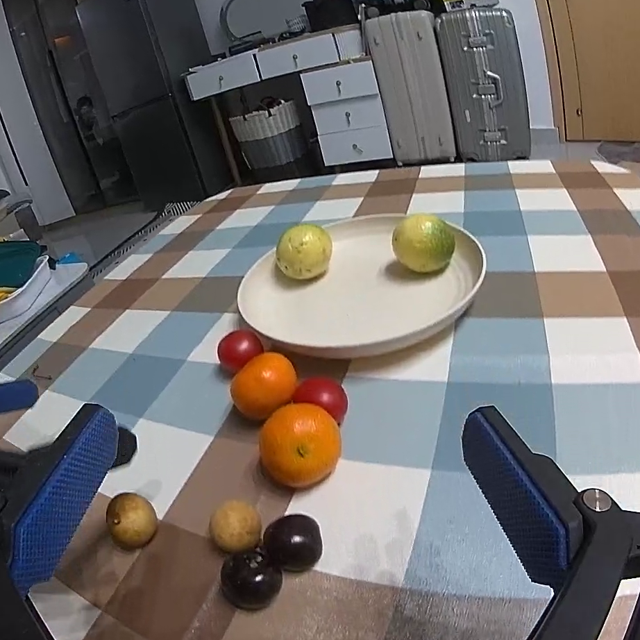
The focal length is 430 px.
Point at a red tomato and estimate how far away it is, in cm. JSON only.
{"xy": [325, 393], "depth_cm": 22.7}
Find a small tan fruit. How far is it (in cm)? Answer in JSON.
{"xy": [132, 521], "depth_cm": 18.1}
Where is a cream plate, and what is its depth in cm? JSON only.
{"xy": [368, 308], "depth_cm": 32.3}
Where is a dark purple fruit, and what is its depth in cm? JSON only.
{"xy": [291, 540], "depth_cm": 15.9}
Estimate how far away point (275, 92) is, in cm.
217.9
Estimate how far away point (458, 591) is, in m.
0.135
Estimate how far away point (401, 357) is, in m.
0.270
